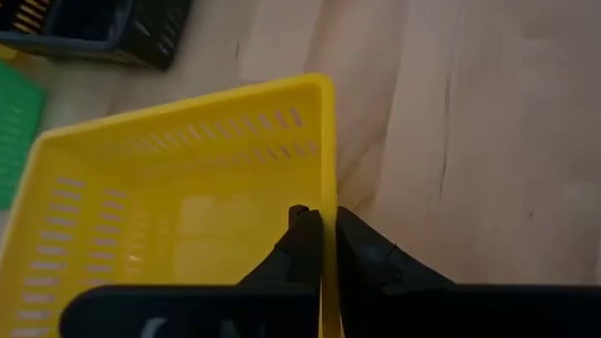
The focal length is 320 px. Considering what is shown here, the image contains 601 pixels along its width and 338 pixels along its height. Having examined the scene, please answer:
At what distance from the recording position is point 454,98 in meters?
0.164

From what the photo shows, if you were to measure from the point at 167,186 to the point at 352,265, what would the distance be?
14.4 centimetres

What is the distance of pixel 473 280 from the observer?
5.78 inches

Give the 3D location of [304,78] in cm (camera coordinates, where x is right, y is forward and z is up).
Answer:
(0.1, 11.7, 3.3)

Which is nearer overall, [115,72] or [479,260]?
[479,260]

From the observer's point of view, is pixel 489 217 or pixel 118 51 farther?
pixel 118 51

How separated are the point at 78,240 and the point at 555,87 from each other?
0.249 m

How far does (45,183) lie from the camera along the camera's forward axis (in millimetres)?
156

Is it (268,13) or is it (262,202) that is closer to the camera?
(262,202)

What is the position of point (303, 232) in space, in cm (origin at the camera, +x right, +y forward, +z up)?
(0.1, 8.4, -1.6)

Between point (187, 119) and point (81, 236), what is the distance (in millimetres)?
91

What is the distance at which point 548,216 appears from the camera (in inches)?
5.66

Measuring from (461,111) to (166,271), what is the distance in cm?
17.7

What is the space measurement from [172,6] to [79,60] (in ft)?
0.313

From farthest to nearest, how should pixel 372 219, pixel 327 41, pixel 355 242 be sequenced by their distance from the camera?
pixel 327 41
pixel 372 219
pixel 355 242

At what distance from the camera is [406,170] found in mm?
163

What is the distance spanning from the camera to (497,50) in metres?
0.162

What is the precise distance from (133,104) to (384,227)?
0.178m

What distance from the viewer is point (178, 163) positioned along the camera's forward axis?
0.172 meters

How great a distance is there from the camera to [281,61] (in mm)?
193

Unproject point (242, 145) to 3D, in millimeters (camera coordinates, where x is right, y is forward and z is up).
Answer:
(-28, 155, 11)

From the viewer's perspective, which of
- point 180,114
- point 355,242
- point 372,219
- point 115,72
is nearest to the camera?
point 355,242

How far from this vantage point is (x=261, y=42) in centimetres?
19.9
